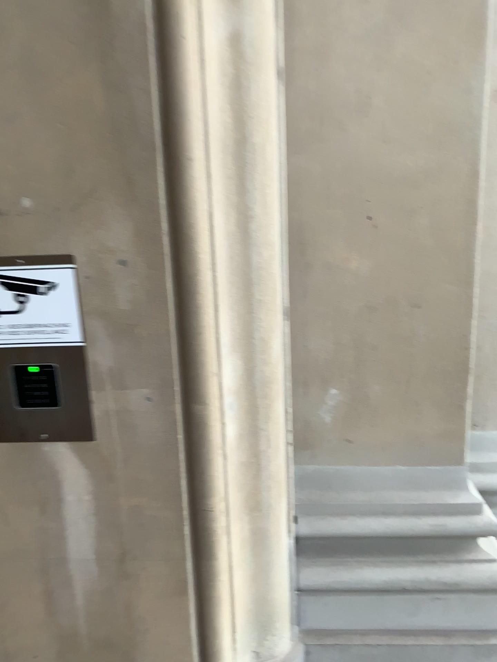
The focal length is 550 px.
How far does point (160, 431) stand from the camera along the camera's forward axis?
1026mm

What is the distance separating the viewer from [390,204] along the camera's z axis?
1255mm

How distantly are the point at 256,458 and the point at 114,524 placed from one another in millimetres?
323

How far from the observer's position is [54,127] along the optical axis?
35.9 inches

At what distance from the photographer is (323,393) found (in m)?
1.37

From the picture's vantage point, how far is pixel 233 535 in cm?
119

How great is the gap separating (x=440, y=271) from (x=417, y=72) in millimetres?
438

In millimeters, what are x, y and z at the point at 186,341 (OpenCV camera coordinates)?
(-110, 32, 992)

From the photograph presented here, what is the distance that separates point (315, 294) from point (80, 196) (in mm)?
604

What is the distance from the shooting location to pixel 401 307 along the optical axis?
1308 millimetres

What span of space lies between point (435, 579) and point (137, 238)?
43.4 inches

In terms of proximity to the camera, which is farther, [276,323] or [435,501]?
[435,501]

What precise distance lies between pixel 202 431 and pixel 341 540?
617 millimetres

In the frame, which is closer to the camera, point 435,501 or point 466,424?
point 435,501

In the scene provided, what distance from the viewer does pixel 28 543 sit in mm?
1105

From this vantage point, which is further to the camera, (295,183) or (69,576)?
(295,183)

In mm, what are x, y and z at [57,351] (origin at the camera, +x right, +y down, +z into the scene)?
(-346, 51, 1002)

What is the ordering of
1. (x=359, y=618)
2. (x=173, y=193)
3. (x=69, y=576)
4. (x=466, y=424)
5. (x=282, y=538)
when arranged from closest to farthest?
(x=173, y=193) → (x=69, y=576) → (x=282, y=538) → (x=359, y=618) → (x=466, y=424)

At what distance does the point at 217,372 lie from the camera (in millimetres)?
1056

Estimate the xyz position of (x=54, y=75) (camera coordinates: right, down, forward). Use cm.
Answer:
(-31, -40, 89)

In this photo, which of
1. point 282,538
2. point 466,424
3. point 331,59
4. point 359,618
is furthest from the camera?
point 466,424

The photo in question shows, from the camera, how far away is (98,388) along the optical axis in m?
1.01

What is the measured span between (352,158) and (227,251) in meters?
0.39
